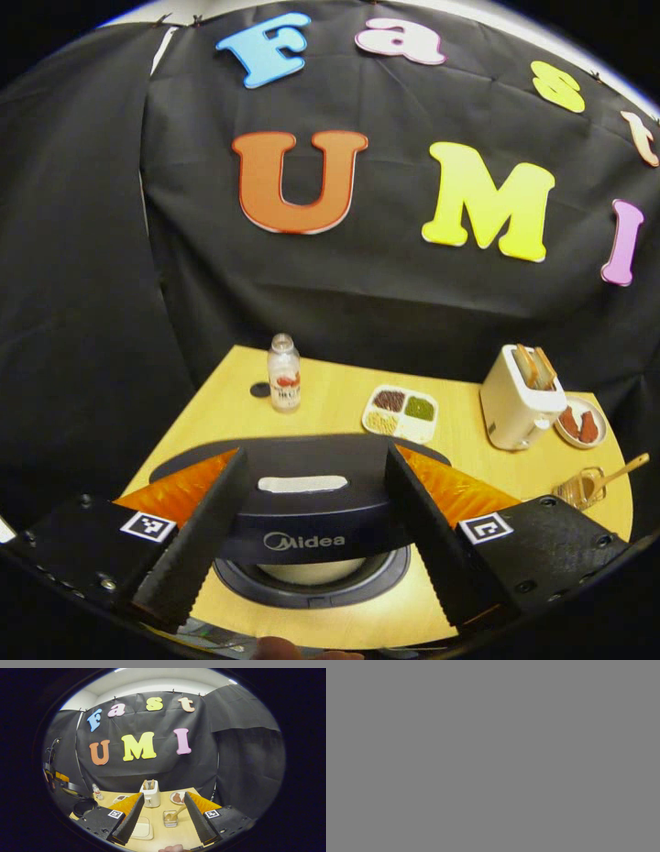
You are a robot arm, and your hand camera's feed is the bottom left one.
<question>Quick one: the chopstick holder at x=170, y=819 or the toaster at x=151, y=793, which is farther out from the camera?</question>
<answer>The toaster.</answer>
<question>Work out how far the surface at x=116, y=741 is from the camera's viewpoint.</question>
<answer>75.9 centimeters.</answer>
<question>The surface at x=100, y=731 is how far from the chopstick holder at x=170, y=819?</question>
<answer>112.2 centimeters.</answer>
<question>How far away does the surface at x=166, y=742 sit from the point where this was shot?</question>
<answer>83.5 centimeters.</answer>
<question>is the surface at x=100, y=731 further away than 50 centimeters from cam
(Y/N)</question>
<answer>Y.</answer>
